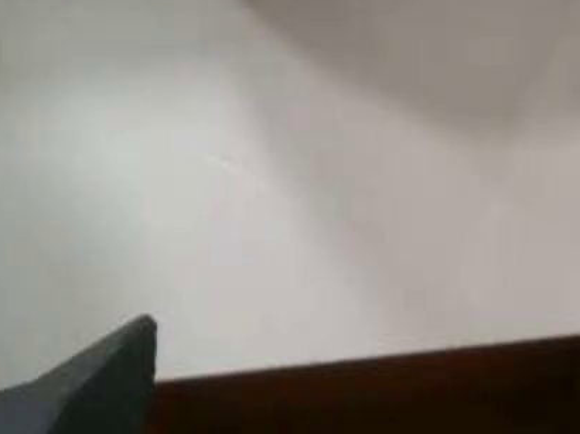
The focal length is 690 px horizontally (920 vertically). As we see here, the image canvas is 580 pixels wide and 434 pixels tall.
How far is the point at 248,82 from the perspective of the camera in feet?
0.881

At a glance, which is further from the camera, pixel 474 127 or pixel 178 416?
pixel 178 416

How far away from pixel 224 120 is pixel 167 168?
0.091 ft

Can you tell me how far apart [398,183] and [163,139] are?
92 millimetres

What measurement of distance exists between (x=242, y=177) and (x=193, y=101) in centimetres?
2.8

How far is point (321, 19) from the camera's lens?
0.848 ft

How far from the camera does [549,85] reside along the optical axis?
0.841 ft

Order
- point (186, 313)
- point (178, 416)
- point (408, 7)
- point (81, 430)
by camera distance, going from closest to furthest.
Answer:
point (81, 430) → point (408, 7) → point (186, 313) → point (178, 416)

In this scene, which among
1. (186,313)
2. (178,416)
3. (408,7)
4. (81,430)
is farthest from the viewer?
(178,416)

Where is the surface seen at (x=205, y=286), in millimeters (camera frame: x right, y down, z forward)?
(-34, 22, 295)

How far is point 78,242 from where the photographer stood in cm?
29.5

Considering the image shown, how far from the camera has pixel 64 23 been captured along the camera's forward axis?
269 millimetres

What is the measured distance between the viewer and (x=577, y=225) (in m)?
0.271

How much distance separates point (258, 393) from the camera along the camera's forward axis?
2.163 feet

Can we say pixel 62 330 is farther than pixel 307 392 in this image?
No

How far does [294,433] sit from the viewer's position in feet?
2.084

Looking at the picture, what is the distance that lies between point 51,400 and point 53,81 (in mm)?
193

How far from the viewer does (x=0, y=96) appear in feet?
0.919

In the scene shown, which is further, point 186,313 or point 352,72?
point 186,313

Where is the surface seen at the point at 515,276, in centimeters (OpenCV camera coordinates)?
(9.5, 1.8, 28.1)

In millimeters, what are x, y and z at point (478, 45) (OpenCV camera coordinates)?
(70, -47, 255)

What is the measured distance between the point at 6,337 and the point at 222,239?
0.336 ft

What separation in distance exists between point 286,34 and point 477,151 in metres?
0.080
